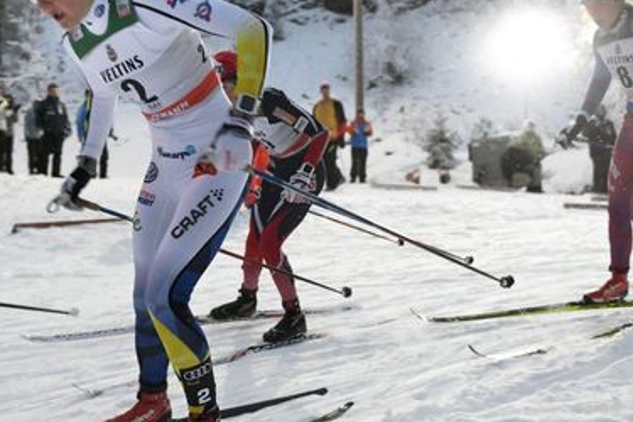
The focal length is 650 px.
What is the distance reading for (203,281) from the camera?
7.82 meters

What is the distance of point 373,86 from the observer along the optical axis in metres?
34.4

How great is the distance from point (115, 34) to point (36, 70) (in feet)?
102

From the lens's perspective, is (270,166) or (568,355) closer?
(568,355)

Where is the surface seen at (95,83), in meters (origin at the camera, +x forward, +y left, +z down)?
(3.33, 1.17, -0.67)

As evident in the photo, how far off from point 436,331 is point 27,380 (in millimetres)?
2922

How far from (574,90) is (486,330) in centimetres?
2704

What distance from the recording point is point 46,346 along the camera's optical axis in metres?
5.20

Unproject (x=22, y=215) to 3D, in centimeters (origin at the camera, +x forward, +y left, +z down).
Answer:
(1109, 519, 8)

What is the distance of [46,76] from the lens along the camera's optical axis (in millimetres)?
31929

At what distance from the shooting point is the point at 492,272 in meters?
7.64

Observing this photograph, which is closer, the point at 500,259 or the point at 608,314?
the point at 608,314

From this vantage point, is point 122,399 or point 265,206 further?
point 265,206

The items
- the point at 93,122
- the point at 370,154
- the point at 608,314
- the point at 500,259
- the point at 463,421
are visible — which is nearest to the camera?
the point at 463,421

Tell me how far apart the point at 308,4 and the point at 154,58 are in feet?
128

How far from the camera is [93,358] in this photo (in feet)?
15.9

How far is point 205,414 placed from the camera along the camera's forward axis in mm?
2937

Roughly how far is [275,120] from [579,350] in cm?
268

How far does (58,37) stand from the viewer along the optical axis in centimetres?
3829

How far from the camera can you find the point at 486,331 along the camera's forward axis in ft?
15.9

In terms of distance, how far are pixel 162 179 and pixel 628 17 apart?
407 cm

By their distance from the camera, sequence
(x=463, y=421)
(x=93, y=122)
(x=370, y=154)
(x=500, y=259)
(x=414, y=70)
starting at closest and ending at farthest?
(x=463, y=421) → (x=93, y=122) → (x=500, y=259) → (x=370, y=154) → (x=414, y=70)

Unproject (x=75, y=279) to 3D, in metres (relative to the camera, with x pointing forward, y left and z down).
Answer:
(7.90, 3.00, 0.85)
